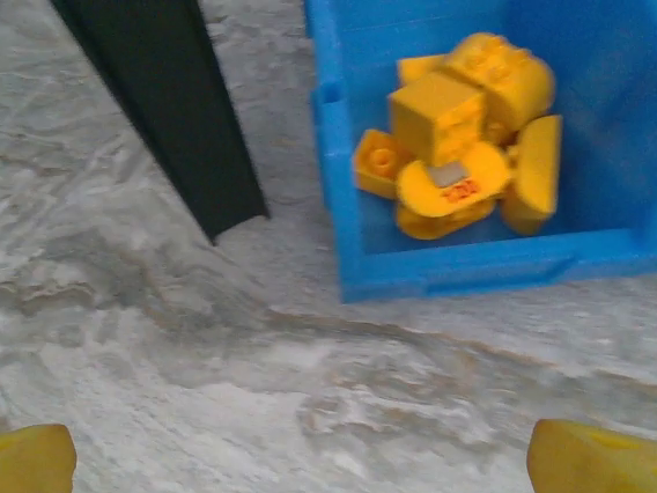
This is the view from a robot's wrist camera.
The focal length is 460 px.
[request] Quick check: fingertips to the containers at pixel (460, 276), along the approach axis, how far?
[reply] Around 0.137 m
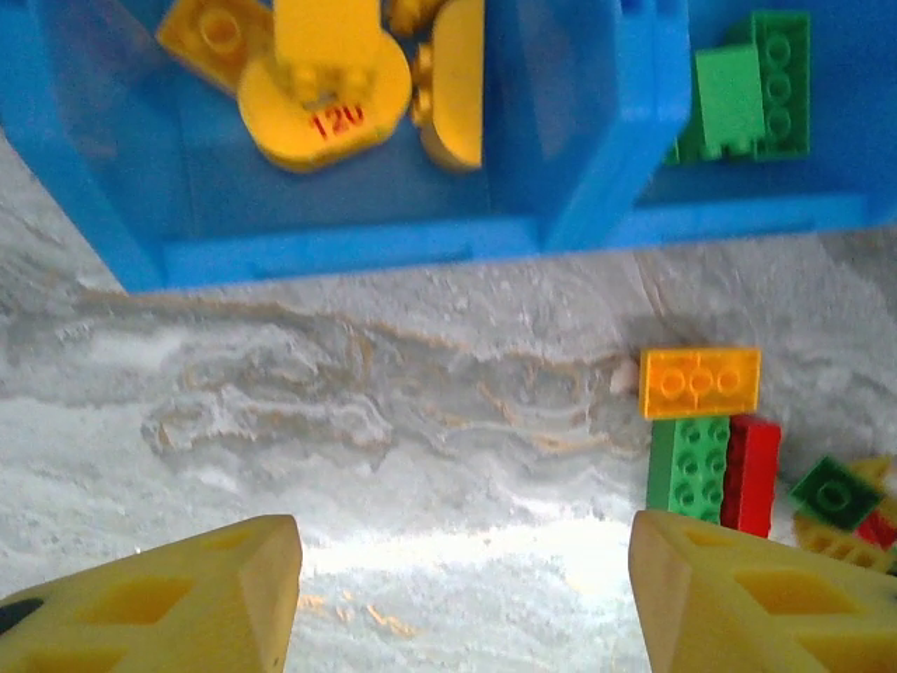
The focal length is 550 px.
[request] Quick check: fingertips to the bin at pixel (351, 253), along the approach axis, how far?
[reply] Around 0.113 m
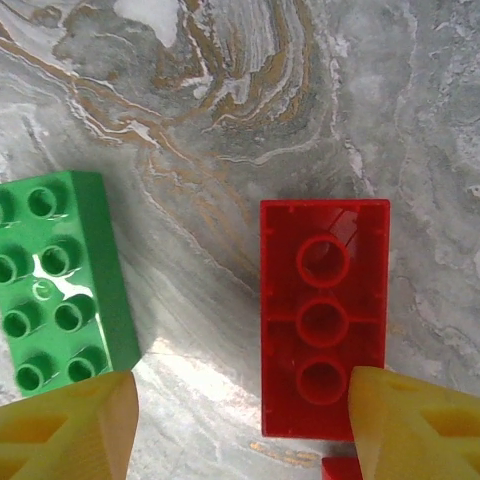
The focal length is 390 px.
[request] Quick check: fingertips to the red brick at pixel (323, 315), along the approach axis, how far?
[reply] Around 0.018 m
